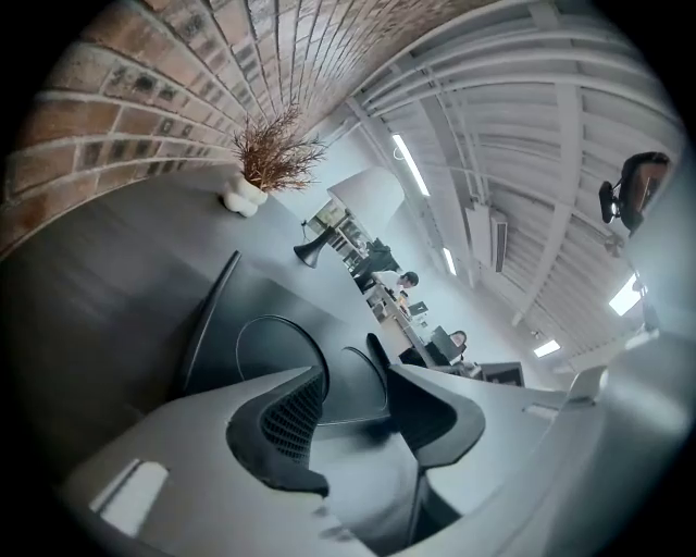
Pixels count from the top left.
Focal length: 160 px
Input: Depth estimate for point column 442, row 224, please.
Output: About 343 cm.
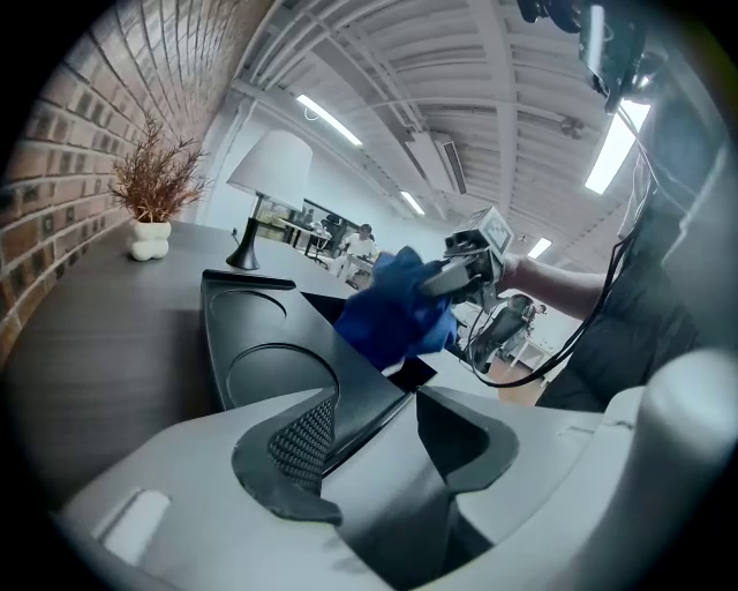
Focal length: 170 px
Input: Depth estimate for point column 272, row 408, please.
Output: About 7 cm.
